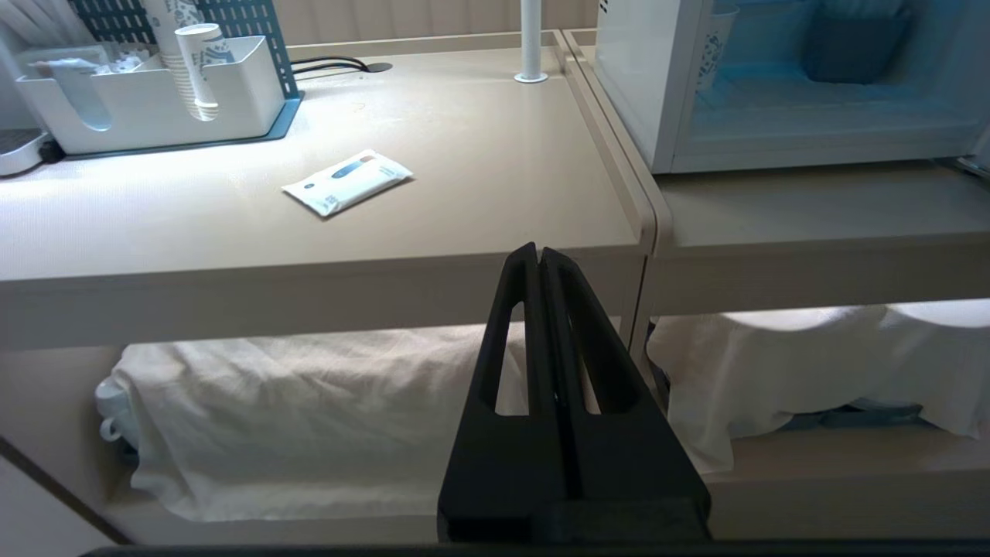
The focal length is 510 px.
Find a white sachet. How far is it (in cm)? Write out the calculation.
Position in the image: (369, 172)
Edges: (303, 202), (394, 162)
Size in the image = √((394 - 303)² + (202 - 162)²) = 99 px
True size ≈ 12.0 cm
Distance = focal length × true size / size in the image = 510 × 12.0 / 99 = 61.8 cm
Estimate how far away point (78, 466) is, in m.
0.786
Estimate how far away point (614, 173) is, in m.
0.563
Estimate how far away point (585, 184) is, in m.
0.575
